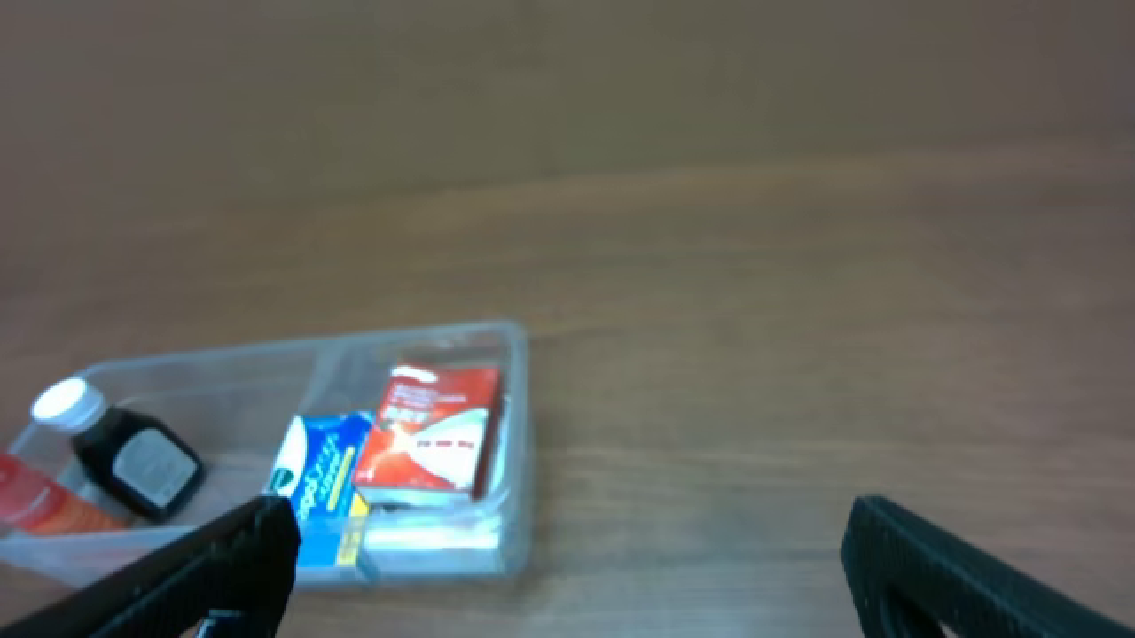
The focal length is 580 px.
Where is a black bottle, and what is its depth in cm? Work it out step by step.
Position in the image: (139, 461)
Opposite edges: (45, 392), (190, 497)
Size in pixels = √((190 − 45)² + (497 − 392)²) = 179 px
True size ≈ 11.6 cm
Distance from the camera = focal length × true size / size in pixels = 580 × 11.6 / 179 = 37.6 cm
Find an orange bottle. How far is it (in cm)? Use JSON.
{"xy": [45, 511], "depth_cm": 33.4}
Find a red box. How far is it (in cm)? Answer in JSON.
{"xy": [422, 451], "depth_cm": 32.9}
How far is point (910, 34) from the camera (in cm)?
54.7
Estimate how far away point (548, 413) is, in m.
0.430
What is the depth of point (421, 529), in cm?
29.7
